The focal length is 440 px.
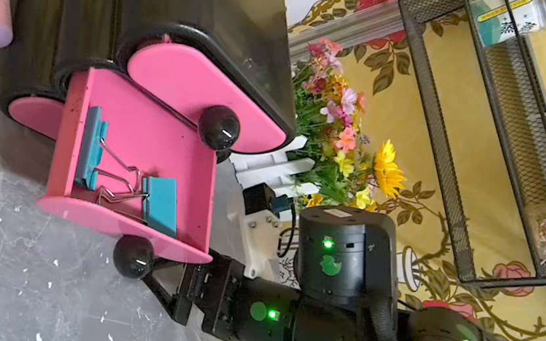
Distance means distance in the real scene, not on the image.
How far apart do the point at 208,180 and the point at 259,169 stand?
0.986 feet

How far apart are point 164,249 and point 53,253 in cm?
9.3

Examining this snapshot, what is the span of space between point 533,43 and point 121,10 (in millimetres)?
757

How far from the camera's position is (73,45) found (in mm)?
267

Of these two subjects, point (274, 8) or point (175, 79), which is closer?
point (175, 79)

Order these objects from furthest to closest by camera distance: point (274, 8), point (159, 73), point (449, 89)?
point (449, 89) → point (274, 8) → point (159, 73)

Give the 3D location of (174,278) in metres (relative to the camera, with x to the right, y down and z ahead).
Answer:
(-0.097, 0.099, 0.424)

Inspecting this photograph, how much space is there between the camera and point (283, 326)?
38.5 cm

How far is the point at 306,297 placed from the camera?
383mm

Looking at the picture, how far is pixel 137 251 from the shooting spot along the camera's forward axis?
0.317 metres

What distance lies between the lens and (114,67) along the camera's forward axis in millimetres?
265

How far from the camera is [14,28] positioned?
11.68 inches

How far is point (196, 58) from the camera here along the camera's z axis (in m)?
0.260

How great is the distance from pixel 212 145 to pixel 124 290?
0.614ft

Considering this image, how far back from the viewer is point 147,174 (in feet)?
1.147

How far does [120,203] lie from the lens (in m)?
0.315

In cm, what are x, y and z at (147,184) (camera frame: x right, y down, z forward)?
(-10.1, 1.1, 34.3)

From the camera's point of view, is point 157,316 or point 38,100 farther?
point 157,316

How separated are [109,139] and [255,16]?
13.9 cm

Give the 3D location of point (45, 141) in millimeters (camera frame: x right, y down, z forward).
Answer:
(-194, -23, 342)

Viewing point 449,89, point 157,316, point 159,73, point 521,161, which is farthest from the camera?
point 449,89
